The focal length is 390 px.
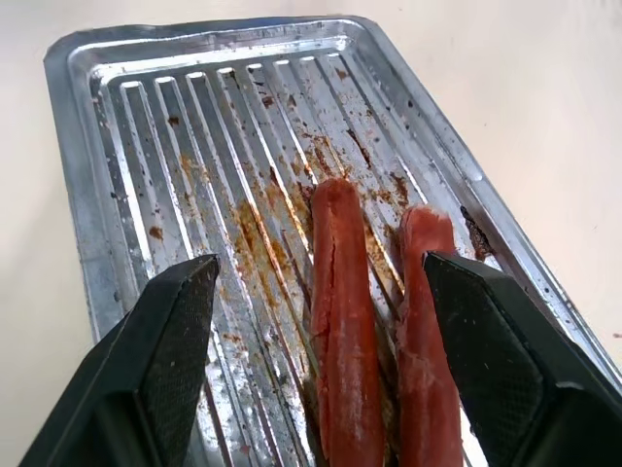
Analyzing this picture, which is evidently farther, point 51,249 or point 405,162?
point 405,162

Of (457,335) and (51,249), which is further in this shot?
(51,249)

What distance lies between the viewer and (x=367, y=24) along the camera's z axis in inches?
6.77

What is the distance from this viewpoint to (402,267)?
0.418 feet

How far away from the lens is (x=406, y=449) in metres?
0.102

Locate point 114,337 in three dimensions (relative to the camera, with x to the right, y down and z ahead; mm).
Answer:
(-32, 18, 64)

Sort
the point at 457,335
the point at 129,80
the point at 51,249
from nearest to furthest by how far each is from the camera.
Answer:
the point at 457,335
the point at 51,249
the point at 129,80

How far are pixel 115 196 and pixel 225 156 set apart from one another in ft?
0.129

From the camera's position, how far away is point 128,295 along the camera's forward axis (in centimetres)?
11.0

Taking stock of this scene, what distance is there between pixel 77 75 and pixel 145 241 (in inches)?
2.77

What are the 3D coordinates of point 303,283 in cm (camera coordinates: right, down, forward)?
(-0.1, 1.6, 12.3)

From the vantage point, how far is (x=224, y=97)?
0.488 feet

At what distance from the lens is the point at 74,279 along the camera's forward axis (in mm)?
115

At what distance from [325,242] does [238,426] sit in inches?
2.27

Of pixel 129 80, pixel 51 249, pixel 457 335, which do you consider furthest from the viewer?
pixel 129 80

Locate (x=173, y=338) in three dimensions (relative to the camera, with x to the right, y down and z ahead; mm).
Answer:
(-23, 18, 67)

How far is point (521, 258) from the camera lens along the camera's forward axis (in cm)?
12.9

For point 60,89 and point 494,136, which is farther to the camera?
point 494,136

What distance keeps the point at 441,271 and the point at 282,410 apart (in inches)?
2.25

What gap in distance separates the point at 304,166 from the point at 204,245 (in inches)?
1.83

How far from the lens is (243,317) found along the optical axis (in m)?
0.115

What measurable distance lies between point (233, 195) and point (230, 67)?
0.059m

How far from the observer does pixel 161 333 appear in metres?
0.063
